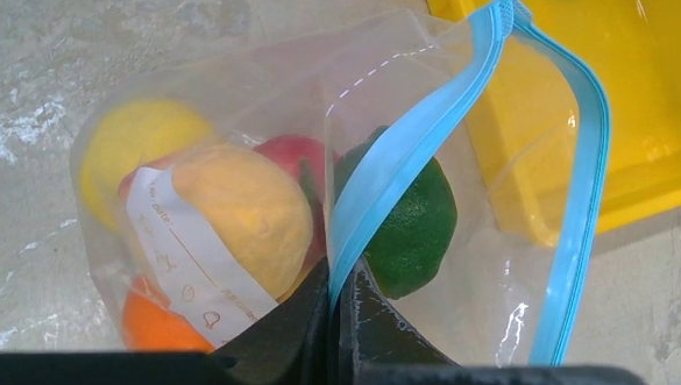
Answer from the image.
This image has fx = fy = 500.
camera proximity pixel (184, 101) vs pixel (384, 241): pixel (384, 241)
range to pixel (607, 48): 17 inches
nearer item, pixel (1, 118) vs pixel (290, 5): pixel (1, 118)
